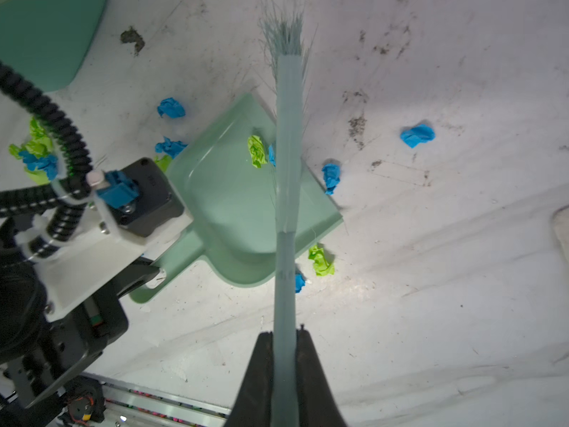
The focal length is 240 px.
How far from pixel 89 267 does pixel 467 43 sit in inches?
11.75

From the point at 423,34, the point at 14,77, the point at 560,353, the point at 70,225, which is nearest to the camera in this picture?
the point at 14,77

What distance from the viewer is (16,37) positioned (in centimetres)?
20.7

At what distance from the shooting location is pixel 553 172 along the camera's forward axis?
0.188 m

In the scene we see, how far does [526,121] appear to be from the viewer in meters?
0.185

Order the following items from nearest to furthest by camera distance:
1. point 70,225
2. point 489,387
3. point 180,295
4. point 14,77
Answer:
point 14,77, point 70,225, point 489,387, point 180,295

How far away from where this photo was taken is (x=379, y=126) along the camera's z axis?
211mm

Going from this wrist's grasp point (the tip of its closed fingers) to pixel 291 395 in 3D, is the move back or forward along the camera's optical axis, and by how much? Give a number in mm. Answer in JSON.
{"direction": "back", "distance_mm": 21}

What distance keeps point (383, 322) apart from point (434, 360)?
58mm

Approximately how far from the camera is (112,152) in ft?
0.952

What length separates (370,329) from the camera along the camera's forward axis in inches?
9.97

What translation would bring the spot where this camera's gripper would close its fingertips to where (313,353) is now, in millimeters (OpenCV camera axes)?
(12, -5, -15)

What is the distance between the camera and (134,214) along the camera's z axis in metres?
0.129

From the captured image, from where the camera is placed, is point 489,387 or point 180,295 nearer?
point 489,387

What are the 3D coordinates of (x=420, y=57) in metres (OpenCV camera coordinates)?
(0.110, -0.119, 0.193)

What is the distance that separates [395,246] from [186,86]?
0.853 feet

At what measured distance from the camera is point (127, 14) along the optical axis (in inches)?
9.75

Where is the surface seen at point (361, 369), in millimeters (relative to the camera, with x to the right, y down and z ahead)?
(83, 158, 265)

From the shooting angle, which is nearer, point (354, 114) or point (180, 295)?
point (354, 114)

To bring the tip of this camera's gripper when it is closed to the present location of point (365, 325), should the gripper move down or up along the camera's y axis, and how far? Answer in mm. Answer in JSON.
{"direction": "down", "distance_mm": 61}

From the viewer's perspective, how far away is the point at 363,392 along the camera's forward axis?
0.889ft

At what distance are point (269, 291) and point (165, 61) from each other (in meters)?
0.259

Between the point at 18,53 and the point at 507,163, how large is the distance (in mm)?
443

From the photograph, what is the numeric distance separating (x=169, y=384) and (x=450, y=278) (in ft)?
1.251

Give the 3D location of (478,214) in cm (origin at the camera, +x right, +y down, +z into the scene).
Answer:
(16.5, 0.0, 20.6)

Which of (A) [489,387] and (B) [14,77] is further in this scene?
(A) [489,387]

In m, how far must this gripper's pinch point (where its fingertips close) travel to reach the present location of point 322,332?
0.193
